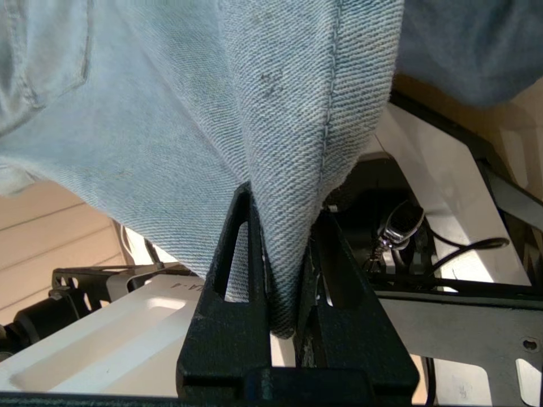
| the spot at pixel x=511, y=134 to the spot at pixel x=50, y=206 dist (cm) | 141.0 |
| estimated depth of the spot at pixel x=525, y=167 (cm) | 69.6 |
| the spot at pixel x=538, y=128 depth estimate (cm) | 66.5 |
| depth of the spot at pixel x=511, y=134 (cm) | 68.6 |
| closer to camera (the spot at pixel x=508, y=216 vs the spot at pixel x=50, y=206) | spot at pixel x=508, y=216 |
